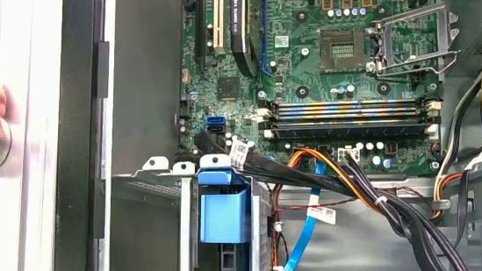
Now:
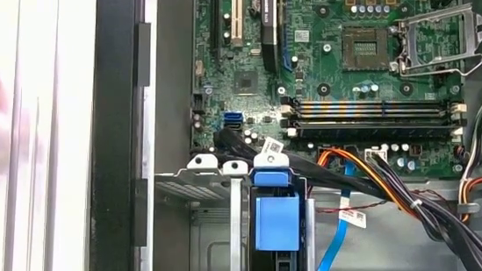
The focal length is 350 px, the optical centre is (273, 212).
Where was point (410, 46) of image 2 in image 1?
[386, 46]
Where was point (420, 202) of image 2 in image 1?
[384, 198]
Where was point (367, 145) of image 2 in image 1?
[341, 144]
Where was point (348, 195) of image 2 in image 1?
[317, 192]
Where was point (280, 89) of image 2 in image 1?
[260, 93]
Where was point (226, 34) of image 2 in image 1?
[209, 43]
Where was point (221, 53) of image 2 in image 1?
[206, 61]
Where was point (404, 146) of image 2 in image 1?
[378, 145]
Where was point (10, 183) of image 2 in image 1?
[23, 186]
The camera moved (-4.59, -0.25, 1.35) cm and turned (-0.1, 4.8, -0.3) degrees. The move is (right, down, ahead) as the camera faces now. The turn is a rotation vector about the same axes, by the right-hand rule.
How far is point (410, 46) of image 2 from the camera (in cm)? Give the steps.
Same point in image 1: (386, 46)
Lens distortion: small
Without the rotation = (386, 46) rotated by (0.1, -4.8, 0.3) degrees = (355, 50)
Parallax in x = 355 - 410 = -55 px
Pixels from centre = 355 - 273 = 82 px
Depth = (focal length * move right - pixels from centre * move ahead) / parallax = (350 * (-4.59) - 82 * 1.35) / (-55) = (-1606.5 - 110.7) / (-55) = -1717.2 / (-55) = 31.2 cm
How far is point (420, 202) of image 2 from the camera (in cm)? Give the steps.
Same point in image 1: (384, 198)
Lens distortion: small
Without the rotation = (384, 198) rotated by (0.1, -4.8, 0.3) degrees = (353, 198)
Parallax in x = 353 - 420 = -67 px
Pixels from centre = 353 - 273 = 80 px
Depth = (focal length * move right - pixels from centre * move ahead) / parallax = (350 * (-4.59) - 80 * 1.35) / (-67) = (-1606.5 - 108) / (-67) = -1714.5 / (-67) = 25.6 cm
